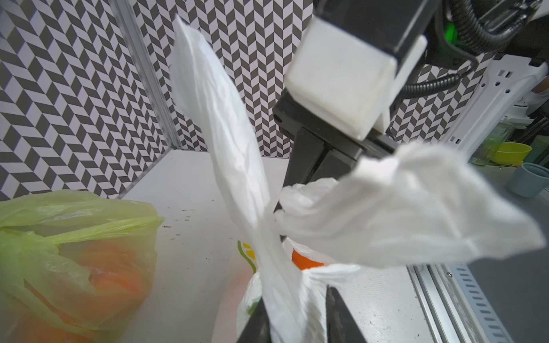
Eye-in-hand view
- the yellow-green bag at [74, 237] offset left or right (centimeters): left by 27.7
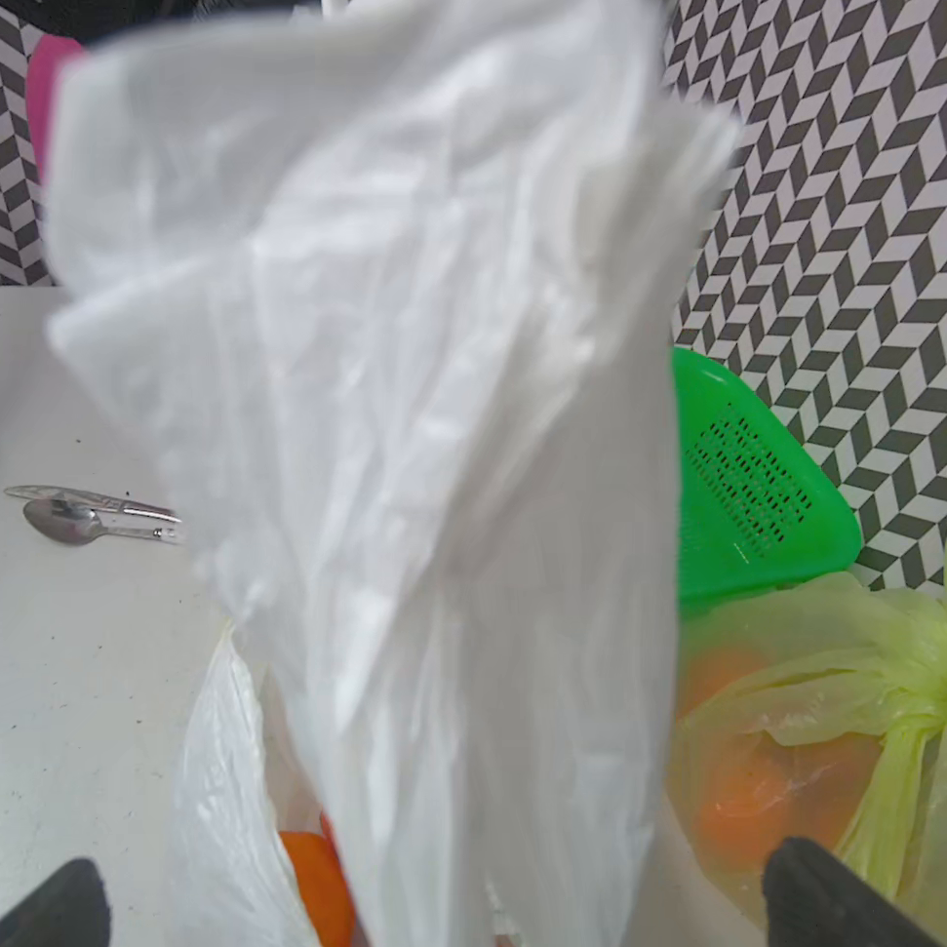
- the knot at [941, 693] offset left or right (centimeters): right by 28.0
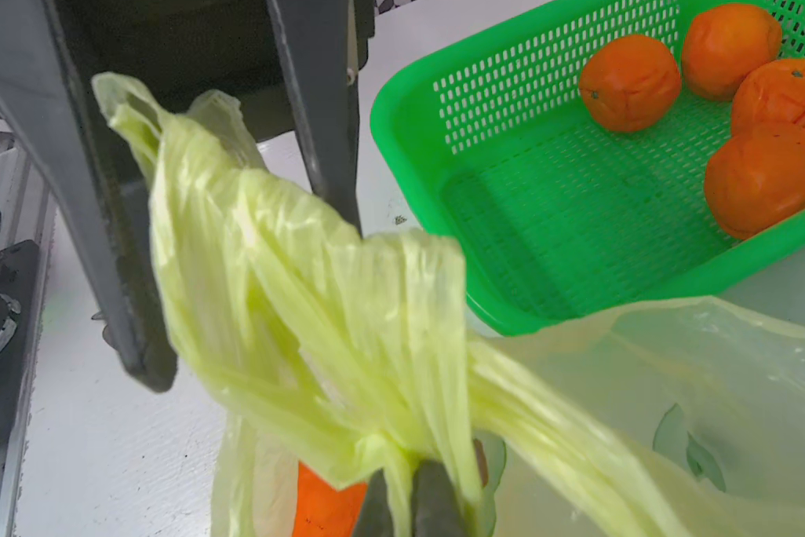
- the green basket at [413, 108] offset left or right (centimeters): right by 3.3
